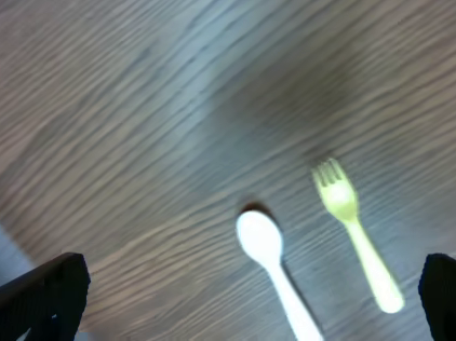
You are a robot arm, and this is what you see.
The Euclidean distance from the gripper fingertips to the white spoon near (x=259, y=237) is twenty centimetres.
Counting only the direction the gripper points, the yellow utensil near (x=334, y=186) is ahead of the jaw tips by seventeen centimetres.
